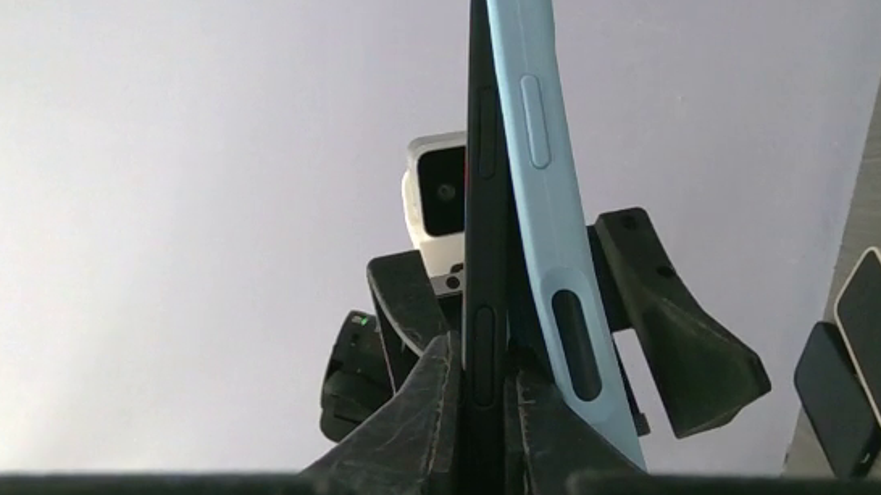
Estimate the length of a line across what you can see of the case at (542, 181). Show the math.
Physical span ~ 1.2 cm
Edges: (511, 188), (575, 175)
Span in pixels = sqrt((575 - 511)**2 + (188 - 175)**2) = 65 px
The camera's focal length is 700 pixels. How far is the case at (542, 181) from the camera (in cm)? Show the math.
Distance from the camera = focal length * physical span / span in pixels = 700 * 1.2 / 65 = 12.9 cm
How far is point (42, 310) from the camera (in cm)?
76.3
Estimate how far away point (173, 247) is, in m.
0.75
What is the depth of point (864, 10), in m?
0.70
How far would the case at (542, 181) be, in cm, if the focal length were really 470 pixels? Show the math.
Distance from the camera = focal length * physical span / span in pixels = 470 * 1.2 / 65 = 8.7 cm
